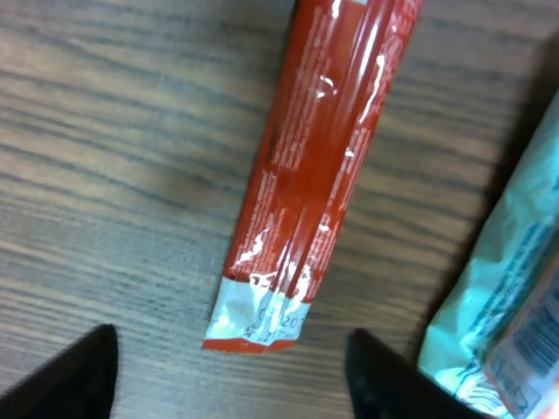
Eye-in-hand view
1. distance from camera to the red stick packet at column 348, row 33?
about 9.0 cm
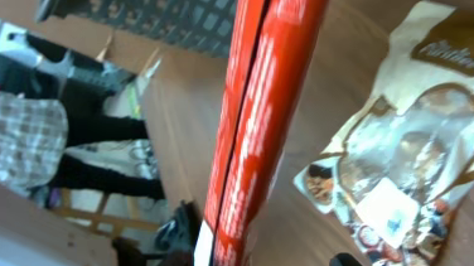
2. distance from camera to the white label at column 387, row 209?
about 32.8 cm
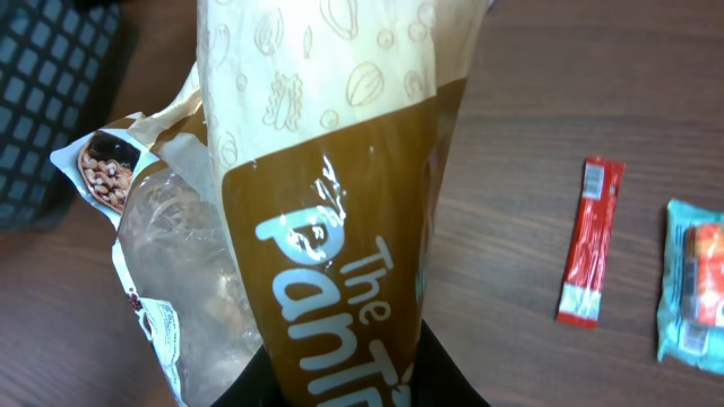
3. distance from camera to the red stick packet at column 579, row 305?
about 31.7 cm
